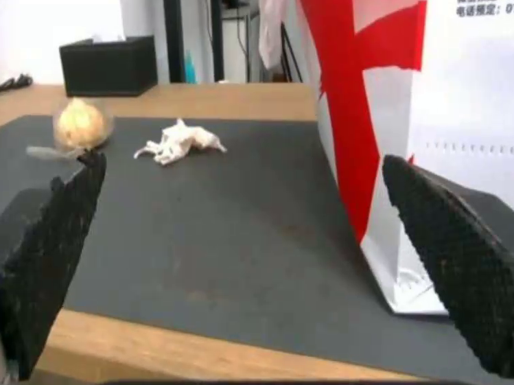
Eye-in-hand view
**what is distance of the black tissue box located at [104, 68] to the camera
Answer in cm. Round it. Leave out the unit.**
80

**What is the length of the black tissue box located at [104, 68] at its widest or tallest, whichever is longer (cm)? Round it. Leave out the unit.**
23

